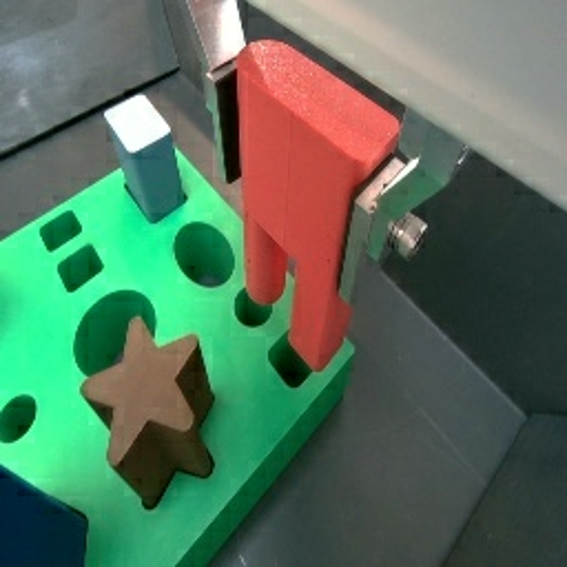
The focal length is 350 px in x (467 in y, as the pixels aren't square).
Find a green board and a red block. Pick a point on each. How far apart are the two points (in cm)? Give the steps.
Green board: pixel (71, 280), depth ≈ 26.3 cm
Red block: pixel (308, 138), depth ≈ 11.2 cm
Difference in the image plane ≈ 17.1 cm
Depth difference = 26.3 − 11.2 = 15.1 cm
Distance = √(difference in the image plane² + depth difference²) = √(17.1² + 15.1²) = 22.8 cm
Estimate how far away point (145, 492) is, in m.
0.163
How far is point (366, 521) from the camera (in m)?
0.217
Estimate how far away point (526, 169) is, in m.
0.064
